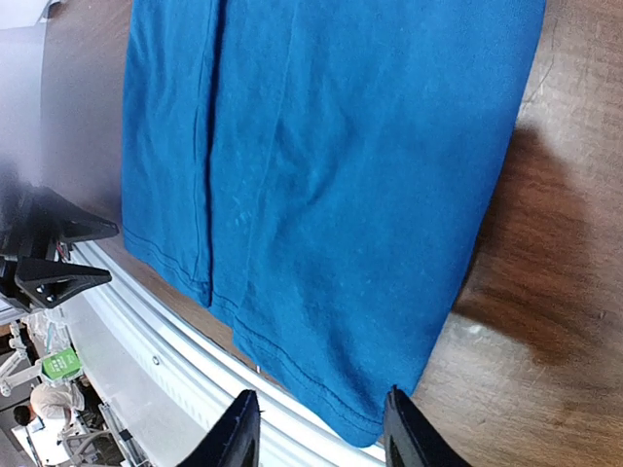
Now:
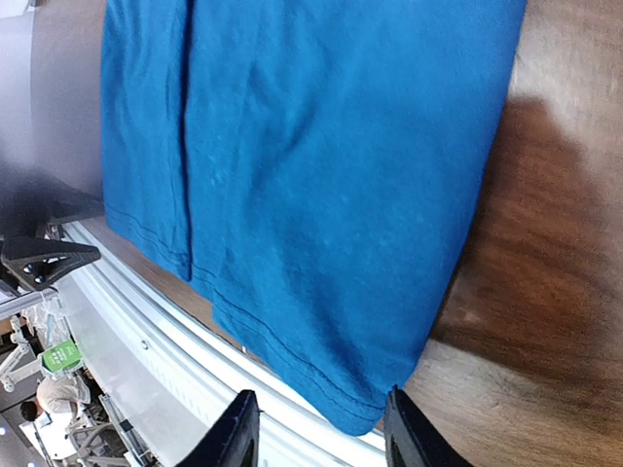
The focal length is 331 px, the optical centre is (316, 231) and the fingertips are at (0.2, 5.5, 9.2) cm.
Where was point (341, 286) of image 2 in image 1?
[353, 322]
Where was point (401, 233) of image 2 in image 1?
[407, 283]
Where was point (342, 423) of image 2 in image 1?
[349, 437]
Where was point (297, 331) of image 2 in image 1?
[312, 357]
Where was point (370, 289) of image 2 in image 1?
[379, 326]
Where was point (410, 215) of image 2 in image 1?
[415, 269]
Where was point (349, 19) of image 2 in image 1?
[370, 92]
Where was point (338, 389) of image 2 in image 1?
[347, 407]
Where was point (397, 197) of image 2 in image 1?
[405, 254]
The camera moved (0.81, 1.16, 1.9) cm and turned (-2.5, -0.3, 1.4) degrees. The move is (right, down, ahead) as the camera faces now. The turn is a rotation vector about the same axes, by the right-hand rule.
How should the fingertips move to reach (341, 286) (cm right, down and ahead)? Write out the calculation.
Match in image 1: (353, 322)
Lens distortion: too large to triangulate
Estimated depth ≈ 11.5 cm
Right of the camera = (x − centre x) × depth / focal length = (341 − 316) × 11.5 / 331 = 0.9 cm
Down from the camera = (y − centre y) × depth / focal length = (286 − 231) × 11.5 / 331 = 1.9 cm
From the fingertips = (right, down, depth) − fingertips = (0.9, 1.9, 11.5) − (0.2, 5.5, 9.2) = (0.7, -3.6, 2.3) cm
Between the fingers? no
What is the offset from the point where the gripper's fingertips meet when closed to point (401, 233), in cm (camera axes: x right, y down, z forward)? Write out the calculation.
Match in image 1: (407, 283)
Lens distortion: small
Without the rotation = (407, 283) rotated by (2.5, 0.3, -1.4) degrees = (409, 266)
Disparity in y = 266 − 233 = 33 px
Pixels from centre = 266 − 231 = 35 px
Depth = (focal length × move down − pixels from centre × move ahead) / disparity = (331 × 1.16 − 35 × 1.9) / 33 = (383.96 − 66.5) / 33 = 317.46 / 33 = 9.6 cm
Right of the camera = (x − centre x) × depth / focal length = (401 − 316) × 9.6 / 331 = 2.5 cm
Down from the camera = (y − centre y) × depth / focal length = (233 − 231) × 9.6 / 331 = 0.1 cm
From the fingertips = (right, down, depth) − fingertips = (2.5, 0.1, 9.6) − (0.2, 5.5, 9.2) = (2.3, -5.4, 0.4) cm
Between the fingers? no
